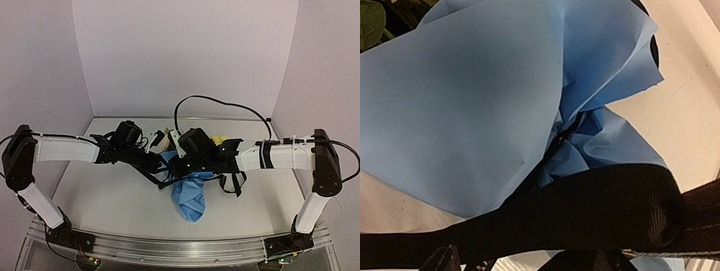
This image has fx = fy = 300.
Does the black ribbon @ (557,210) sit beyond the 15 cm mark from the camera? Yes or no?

no

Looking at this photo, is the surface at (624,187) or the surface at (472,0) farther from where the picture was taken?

the surface at (472,0)

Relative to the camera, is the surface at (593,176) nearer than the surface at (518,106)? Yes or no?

yes

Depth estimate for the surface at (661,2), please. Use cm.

42.0 cm

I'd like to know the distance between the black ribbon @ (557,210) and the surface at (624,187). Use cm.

2.5 cm

